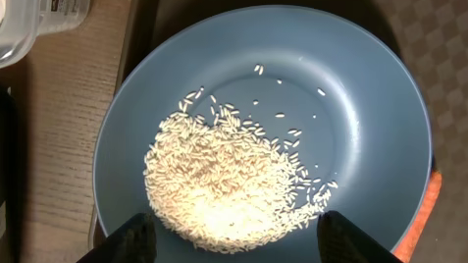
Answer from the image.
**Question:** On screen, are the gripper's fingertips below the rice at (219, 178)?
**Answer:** Yes.

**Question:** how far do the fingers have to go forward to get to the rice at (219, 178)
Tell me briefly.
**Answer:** The rice at (219, 178): 10.9cm.

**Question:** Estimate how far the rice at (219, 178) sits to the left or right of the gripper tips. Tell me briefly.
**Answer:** Roughly 1.2cm to the left for the rice at (219, 178).

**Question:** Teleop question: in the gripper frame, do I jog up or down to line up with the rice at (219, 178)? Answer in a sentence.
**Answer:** In the gripper's frame, pointing straight at the rice at (219, 178) requires the gripper to move down.

